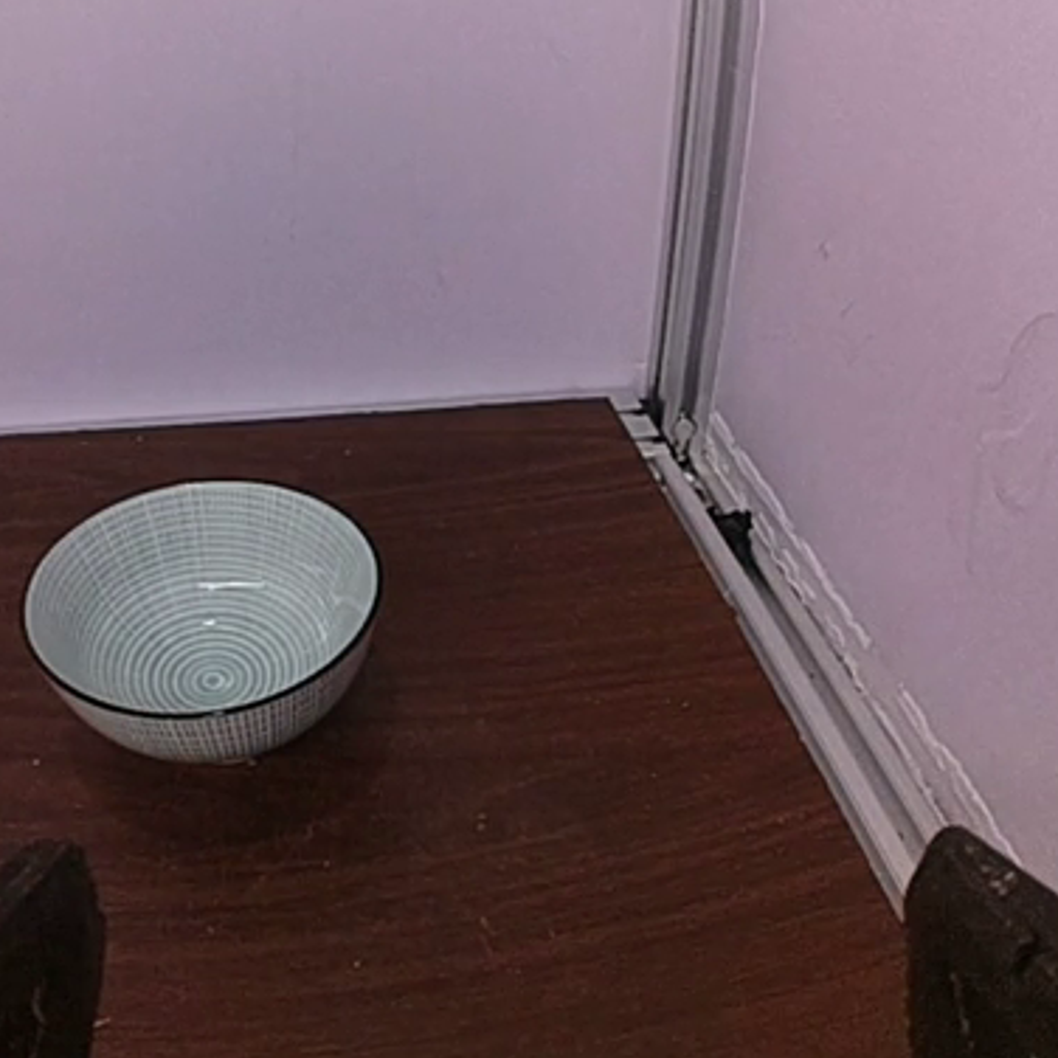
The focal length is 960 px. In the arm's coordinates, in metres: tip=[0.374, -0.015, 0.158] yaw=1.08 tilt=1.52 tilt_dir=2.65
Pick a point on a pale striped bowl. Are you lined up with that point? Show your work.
Pale striped bowl: at (204, 617)
Where the gripper would land if lowered vertically: below the image
Offset right in the image ≈ -0.096 m
Offset up in the image ≈ 0.182 m
Image right, in the arm's axes = (cos(yaw), sin(yaw)) = (cos(1.08), sin(1.08)) = (0.471, 0.882)
Image up, in the arm's axes = (-sin(yaw), cos(yaw)) = (-0.882, 0.471)
Move = offset right × image right + offset up × image up = -0.096 × (0.471, 0.882) + 0.182 × (-0.882, 0.471) = (-0.206, 0.001) m
New position = tip + move = (0.374, -0.015) + (-0.206, 0.001) = (0.168, -0.014) m
Distance to move = √((-0.206)² + 0.001²) = 0.206 m
Lined up (within 0.02 m)? 0.206 ≥ 0.02, so no
